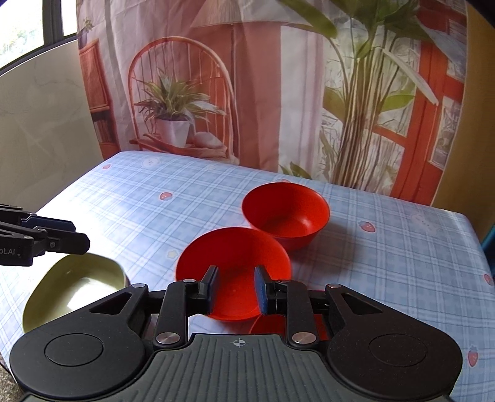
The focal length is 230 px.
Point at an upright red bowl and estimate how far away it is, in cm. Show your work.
Pixel: (286, 213)
Edge pixels: (255, 188), (317, 232)
Apparent size = √((317 - 255)² + (232 - 188)²) = 76 px
Physical size ≈ 11.3 cm
Distance = focal length × physical size / apparent size = 230 × 11.3 / 76 = 34.2 cm
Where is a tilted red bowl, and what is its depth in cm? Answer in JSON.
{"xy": [234, 265], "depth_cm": 28.5}
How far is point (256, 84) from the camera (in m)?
0.471
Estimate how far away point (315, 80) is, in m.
0.405
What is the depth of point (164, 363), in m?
0.046
